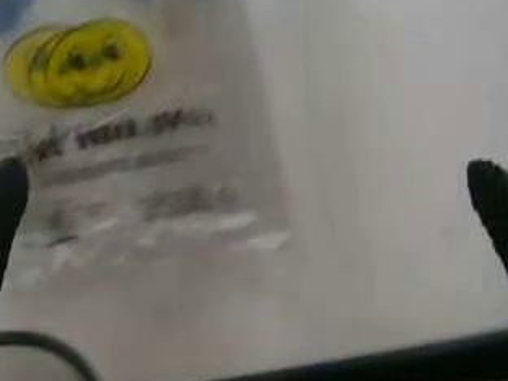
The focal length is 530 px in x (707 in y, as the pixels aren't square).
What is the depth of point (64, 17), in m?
0.499
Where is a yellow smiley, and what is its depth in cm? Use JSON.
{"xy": [88, 64], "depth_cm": 51.2}
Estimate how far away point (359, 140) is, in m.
0.518
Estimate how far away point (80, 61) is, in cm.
51.1
